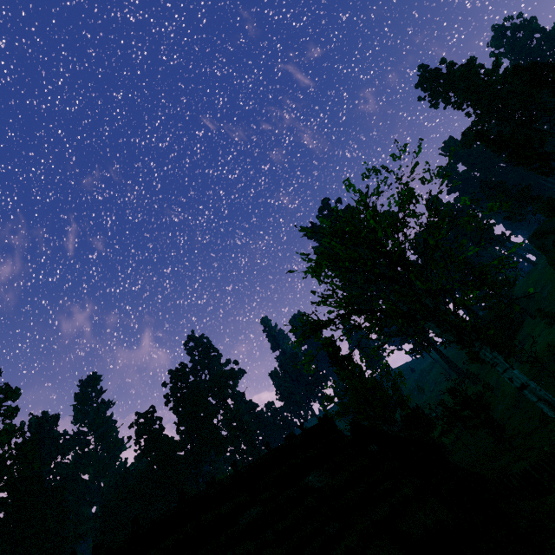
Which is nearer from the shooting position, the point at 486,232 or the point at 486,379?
the point at 486,379

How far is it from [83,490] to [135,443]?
32353 mm

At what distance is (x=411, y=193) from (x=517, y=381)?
28.2 feet

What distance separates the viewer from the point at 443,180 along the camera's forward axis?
13609 millimetres

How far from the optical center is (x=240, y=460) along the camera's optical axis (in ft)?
232

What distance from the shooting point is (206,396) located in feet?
222

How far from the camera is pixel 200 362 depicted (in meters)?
78.7

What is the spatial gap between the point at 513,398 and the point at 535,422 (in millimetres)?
11539

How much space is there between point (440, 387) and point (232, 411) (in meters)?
57.9

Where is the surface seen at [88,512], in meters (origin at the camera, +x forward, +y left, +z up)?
(73.19, 49.97, -61.87)

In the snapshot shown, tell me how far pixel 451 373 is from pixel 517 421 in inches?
2147

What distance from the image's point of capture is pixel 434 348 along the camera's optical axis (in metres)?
66.0

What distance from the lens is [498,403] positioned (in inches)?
1795

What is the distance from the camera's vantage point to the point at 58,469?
78750 millimetres

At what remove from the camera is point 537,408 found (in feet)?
93.6

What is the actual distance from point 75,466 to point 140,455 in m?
34.9

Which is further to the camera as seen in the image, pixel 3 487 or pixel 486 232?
pixel 486 232

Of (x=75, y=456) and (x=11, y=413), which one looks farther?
(x=75, y=456)

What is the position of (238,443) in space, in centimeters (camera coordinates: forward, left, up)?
(7300, 1015, -4369)

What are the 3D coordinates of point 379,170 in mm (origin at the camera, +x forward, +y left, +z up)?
(12844, -4716, 4957)

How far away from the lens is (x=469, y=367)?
70.9 metres
